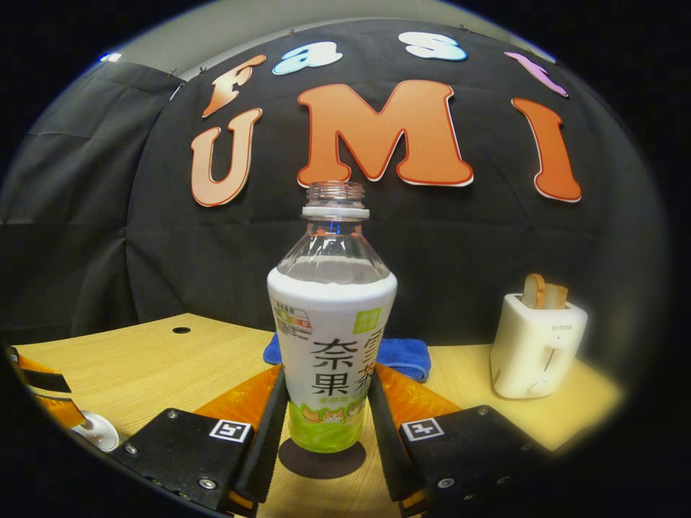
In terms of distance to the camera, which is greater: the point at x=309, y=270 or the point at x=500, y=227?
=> the point at x=500, y=227
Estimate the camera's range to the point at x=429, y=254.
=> 390 mm
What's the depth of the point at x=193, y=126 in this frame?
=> 544 mm
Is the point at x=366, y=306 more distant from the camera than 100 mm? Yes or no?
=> no
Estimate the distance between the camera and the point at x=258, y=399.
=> 92 mm
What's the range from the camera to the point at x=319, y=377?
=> 94 mm
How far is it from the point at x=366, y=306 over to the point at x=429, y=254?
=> 337 mm
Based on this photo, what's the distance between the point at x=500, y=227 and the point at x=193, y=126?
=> 942 mm
